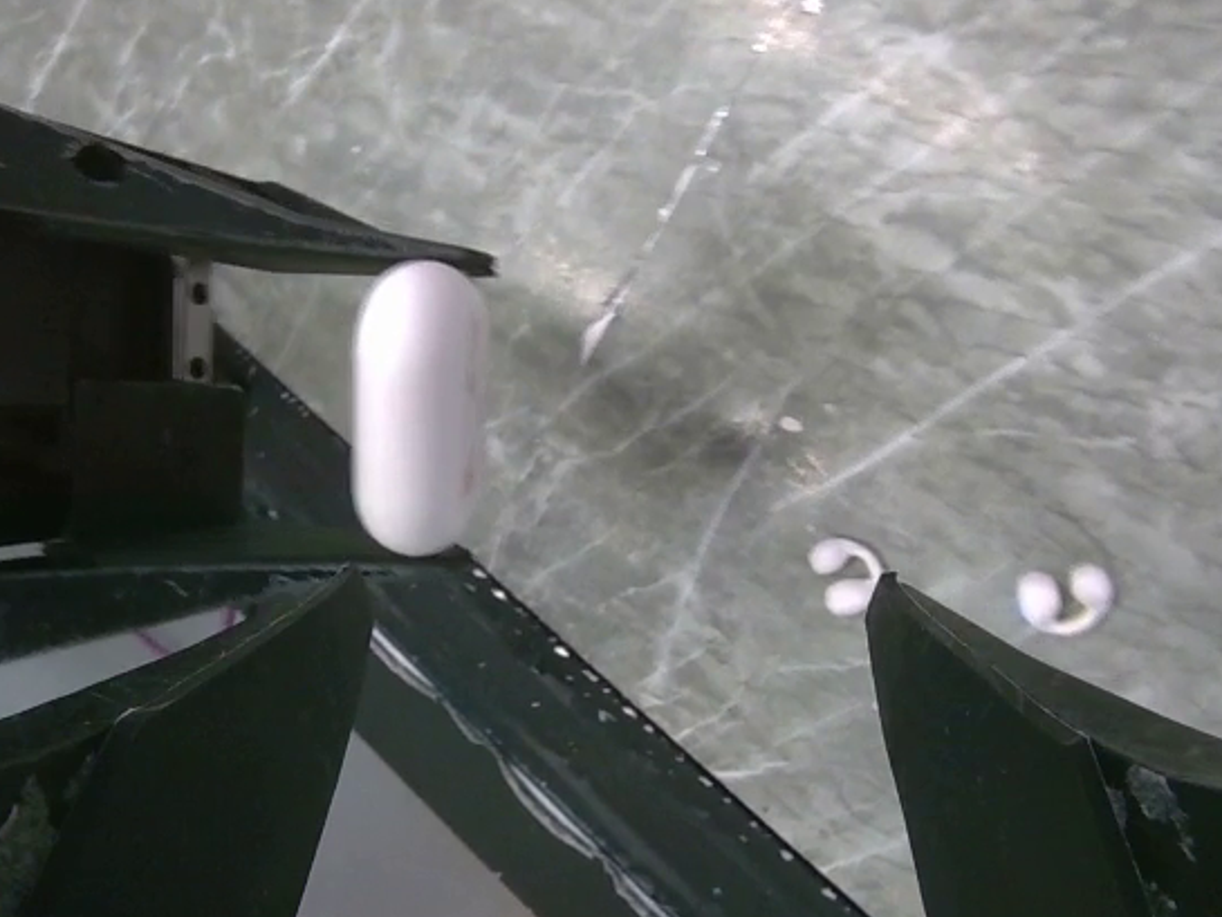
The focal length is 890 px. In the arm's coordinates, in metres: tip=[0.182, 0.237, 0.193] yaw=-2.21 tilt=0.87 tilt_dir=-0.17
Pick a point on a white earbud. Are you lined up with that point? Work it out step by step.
White earbud: pixel (1090, 588)
Where the gripper would land if lowered straight down: (879, 484)
Offset right in the picture ≈ 0.069 m
Offset up in the picture ≈ -0.029 m
Picture right, in the arm's axes = (cos(yaw), sin(yaw)) = (cos(-2.21), sin(-2.21)) = (-0.597, -0.803)
Picture up, in the arm's axes = (-sin(yaw), cos(yaw)) = (0.803, -0.597)
Move = offset right × picture right + offset up × picture up = 0.069 × (-0.597, -0.803) + (-0.029) × (0.803, -0.597) = (-0.064, -0.038) m
Target = tip + move = (0.182, 0.237) + (-0.064, -0.038) = (0.118, 0.199) m
Length of the move = √((-0.064)² + (-0.038)²) = 0.074 m
Lined up (within 0.02 m)? 0.074 ≥ 0.02, so no
